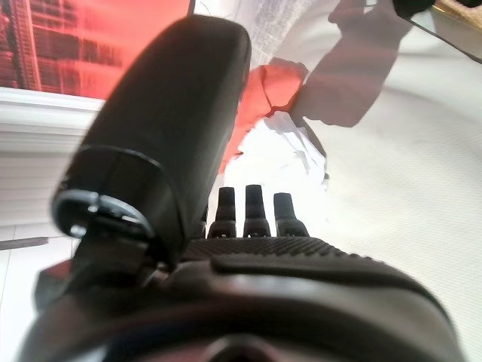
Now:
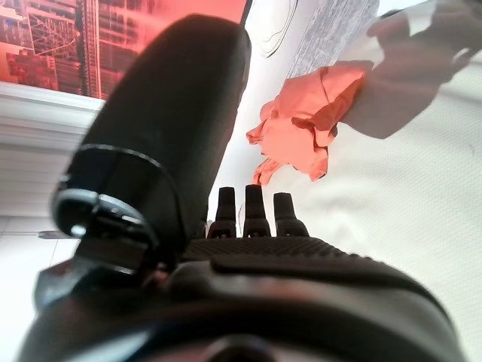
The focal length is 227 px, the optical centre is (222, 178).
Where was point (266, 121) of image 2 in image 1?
hidden
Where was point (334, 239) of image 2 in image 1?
hidden
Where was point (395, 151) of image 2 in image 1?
[325, 145]
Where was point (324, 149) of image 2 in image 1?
hidden
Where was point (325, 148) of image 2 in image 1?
hidden
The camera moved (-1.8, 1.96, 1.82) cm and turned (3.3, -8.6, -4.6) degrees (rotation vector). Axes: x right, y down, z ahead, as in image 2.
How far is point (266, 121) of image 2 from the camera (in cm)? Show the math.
Same point in image 1: hidden, so can't triangulate
Depth ≈ 40.4 cm
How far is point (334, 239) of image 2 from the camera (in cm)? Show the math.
Same point in image 1: hidden, so can't triangulate
Depth ≈ 34.9 cm
